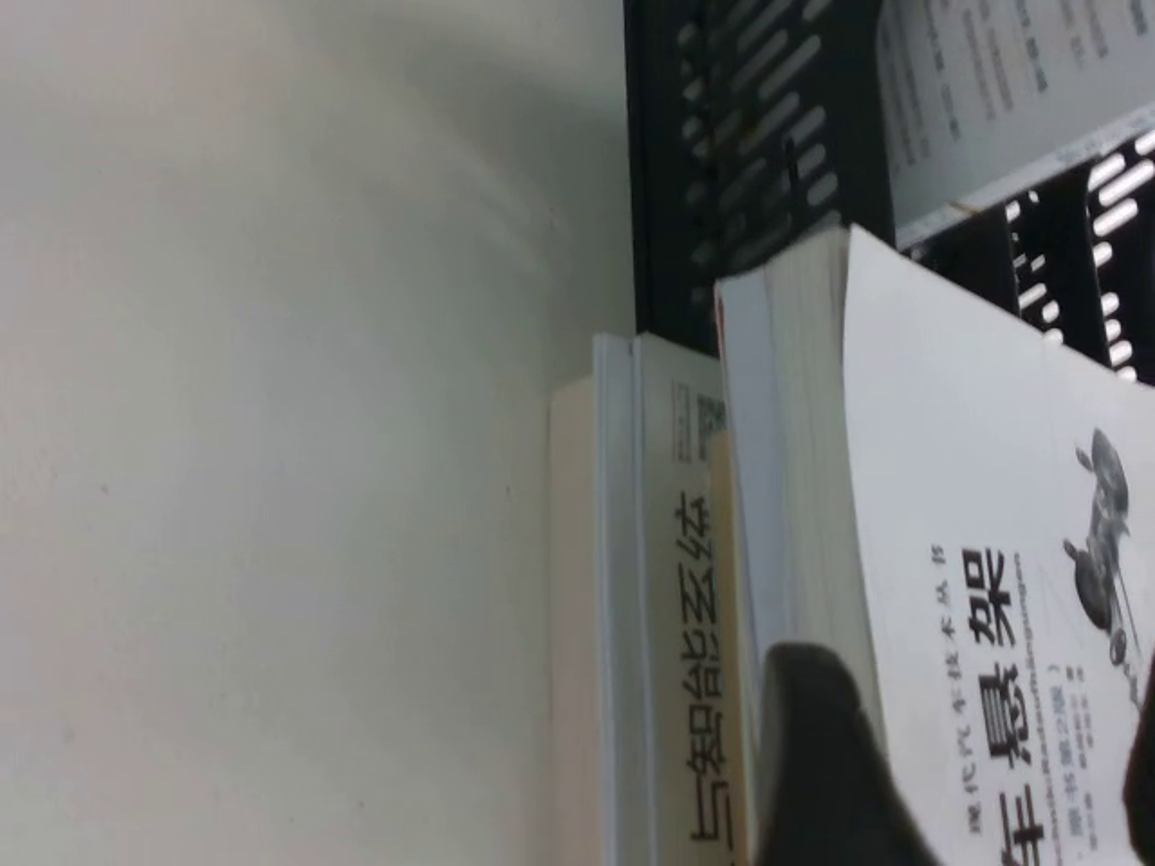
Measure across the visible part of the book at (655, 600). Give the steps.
Physical size ≈ 5.1 cm
Edges: (550, 602), (716, 599)
Size in pixels = √((716 − 550)² + (602 − 599)²) = 166 px
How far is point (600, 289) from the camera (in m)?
0.389
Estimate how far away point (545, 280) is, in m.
0.370
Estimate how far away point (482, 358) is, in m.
0.342
